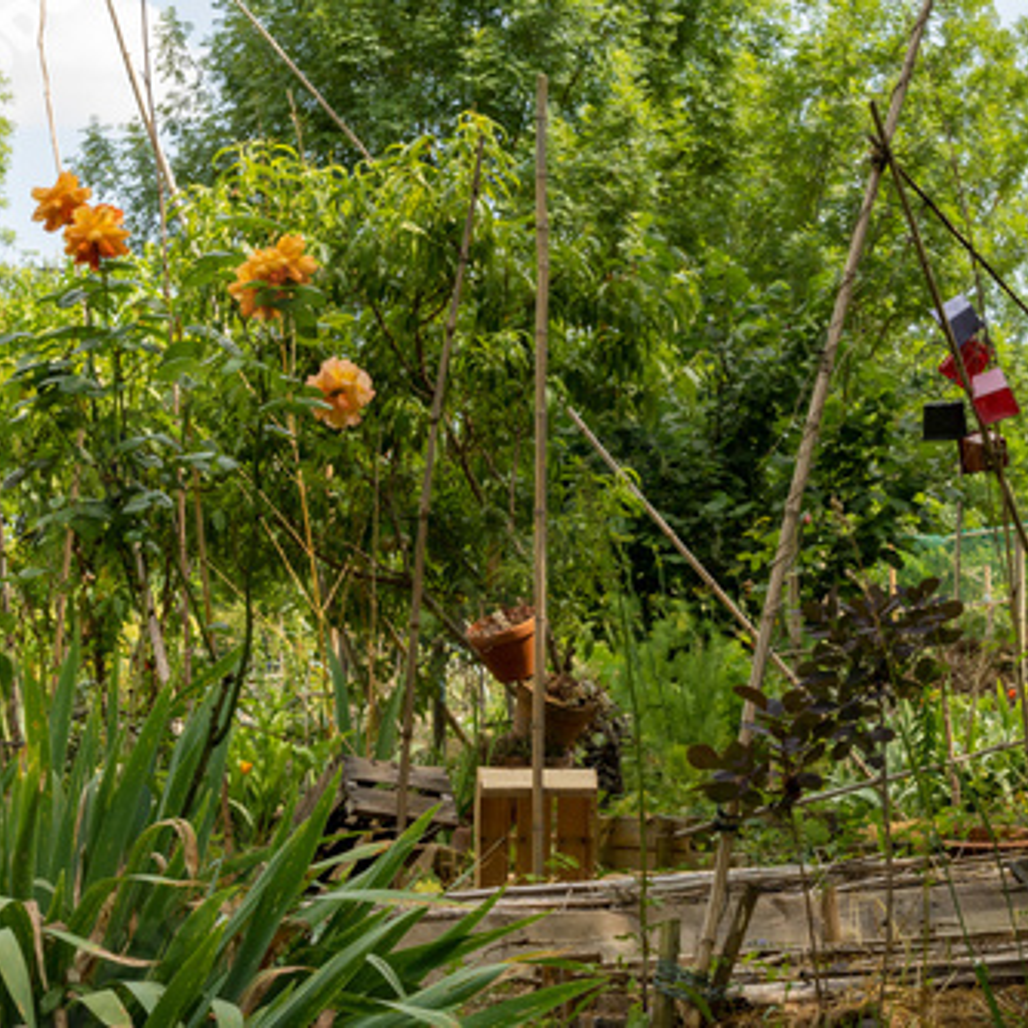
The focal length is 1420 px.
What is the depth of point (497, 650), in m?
4.04
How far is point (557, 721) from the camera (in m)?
4.23
